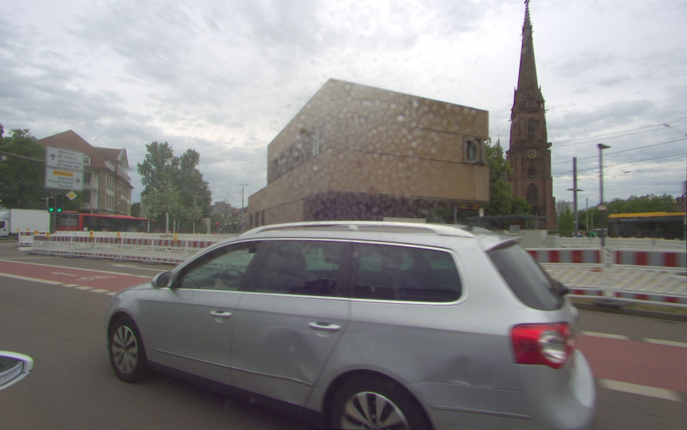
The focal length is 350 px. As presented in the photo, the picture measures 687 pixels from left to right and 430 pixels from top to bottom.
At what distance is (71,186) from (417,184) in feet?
68.6

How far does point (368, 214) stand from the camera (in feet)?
64.2

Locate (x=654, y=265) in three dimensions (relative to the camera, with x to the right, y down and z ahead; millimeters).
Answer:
(5635, 767, 6369)

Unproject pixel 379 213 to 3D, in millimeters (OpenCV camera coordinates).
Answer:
(2012, -467, 19840)

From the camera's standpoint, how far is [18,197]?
6271 centimetres

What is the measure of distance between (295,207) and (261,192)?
10.1 meters

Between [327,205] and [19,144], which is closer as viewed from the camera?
[327,205]

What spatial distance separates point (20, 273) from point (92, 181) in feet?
276

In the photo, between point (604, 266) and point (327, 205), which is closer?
point (604, 266)

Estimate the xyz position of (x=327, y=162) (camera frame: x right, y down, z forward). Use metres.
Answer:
(-0.72, -2.46, 15.14)

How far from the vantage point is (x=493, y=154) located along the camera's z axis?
6668 centimetres

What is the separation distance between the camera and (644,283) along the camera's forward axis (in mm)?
9610

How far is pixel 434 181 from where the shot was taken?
674 inches

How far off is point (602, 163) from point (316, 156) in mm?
11737

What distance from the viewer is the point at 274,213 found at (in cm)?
2419

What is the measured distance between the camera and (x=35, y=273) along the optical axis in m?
10.8

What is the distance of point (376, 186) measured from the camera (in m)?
15.8

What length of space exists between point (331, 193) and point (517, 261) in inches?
519

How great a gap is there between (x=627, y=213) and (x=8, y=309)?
33.4 m

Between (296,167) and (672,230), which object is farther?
(672,230)

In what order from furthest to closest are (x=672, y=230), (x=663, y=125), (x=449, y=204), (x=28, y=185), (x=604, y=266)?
(x=28, y=185), (x=672, y=230), (x=449, y=204), (x=663, y=125), (x=604, y=266)

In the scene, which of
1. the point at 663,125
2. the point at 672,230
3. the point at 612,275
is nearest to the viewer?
the point at 612,275

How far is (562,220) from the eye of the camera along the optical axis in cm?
6163
